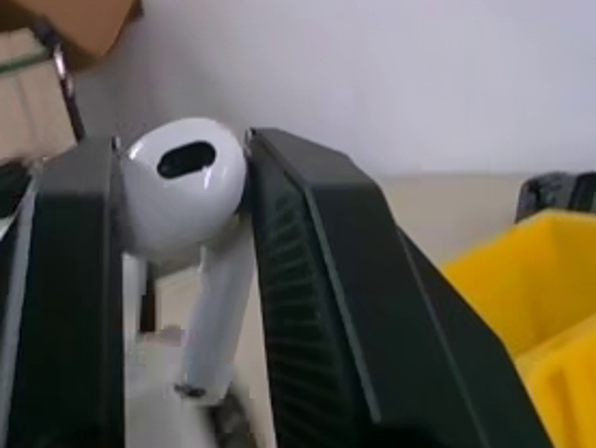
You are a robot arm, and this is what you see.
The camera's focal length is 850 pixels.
The depth of the surface at x=3, y=95 is 41in.
The depth of the surface at x=242, y=218 is 4in.
The depth of the surface at x=577, y=408 is 15in.
The camera is separated from the surface at x=530, y=194 by 28in.
